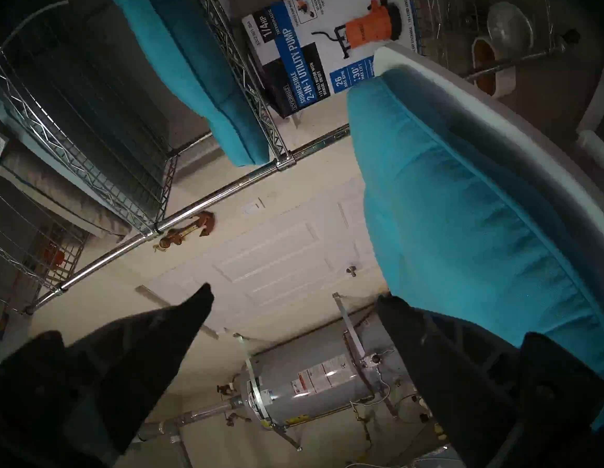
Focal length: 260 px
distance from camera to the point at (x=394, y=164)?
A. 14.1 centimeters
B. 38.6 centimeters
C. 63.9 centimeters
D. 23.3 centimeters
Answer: D. 23.3 centimeters
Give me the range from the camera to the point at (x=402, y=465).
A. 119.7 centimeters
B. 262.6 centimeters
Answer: A. 119.7 centimeters
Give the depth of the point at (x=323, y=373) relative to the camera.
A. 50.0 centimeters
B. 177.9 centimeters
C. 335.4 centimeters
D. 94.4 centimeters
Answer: B. 177.9 centimeters
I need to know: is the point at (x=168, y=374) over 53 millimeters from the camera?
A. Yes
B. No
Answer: A. Yes
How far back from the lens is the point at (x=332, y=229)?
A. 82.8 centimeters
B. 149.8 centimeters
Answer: B. 149.8 centimeters
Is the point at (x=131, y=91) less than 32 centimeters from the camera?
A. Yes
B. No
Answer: B. No
